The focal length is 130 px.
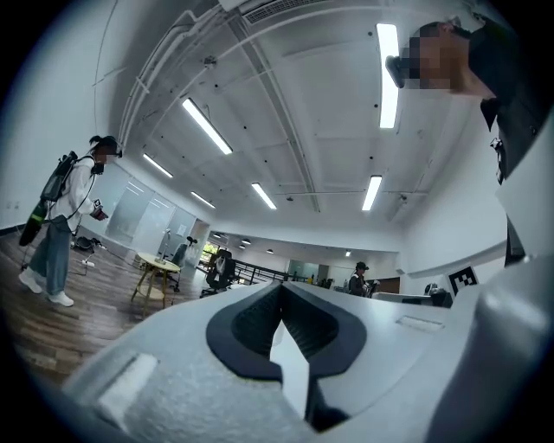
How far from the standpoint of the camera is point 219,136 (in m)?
1.727

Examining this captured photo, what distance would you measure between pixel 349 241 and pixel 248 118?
3921 mm

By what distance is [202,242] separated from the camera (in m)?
5.156

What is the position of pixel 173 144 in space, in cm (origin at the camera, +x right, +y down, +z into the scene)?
(-311.1, -222.9, 298.7)

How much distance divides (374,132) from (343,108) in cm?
62.7

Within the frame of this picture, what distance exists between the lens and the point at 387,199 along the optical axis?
2.630 m

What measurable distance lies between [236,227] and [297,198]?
276.5 cm

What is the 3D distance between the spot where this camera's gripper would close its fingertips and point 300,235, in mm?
4130

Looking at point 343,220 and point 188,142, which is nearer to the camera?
point 188,142

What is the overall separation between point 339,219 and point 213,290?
154.78 inches

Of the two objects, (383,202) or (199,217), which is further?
(199,217)

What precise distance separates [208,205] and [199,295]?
4243 millimetres

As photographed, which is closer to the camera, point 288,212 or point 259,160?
point 259,160

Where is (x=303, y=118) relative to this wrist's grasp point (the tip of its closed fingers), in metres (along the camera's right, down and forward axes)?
(0.394, -1.625, 1.644)

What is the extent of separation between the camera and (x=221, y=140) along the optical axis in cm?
179.2

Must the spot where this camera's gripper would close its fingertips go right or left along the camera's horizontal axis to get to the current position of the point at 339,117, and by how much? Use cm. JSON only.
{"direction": "right", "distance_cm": 91.8}

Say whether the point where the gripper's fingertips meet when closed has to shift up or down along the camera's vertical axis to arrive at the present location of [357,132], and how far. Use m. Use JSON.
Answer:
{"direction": "up", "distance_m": 1.420}

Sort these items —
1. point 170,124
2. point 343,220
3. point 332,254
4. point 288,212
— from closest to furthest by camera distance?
point 170,124 → point 343,220 → point 288,212 → point 332,254

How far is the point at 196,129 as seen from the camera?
2.451 metres

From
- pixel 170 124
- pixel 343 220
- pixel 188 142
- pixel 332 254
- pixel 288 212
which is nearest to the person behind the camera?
pixel 170 124

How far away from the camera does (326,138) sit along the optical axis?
1963 millimetres

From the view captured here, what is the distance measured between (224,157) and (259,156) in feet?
3.463

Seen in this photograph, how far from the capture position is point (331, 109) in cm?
150.3

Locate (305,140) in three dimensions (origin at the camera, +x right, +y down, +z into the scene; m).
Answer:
(0.500, -1.387, 2.102)

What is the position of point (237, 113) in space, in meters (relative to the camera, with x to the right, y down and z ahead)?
(-0.746, -1.950, 1.996)

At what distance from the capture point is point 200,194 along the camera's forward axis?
16.605 feet

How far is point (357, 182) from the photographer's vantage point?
2.641 m
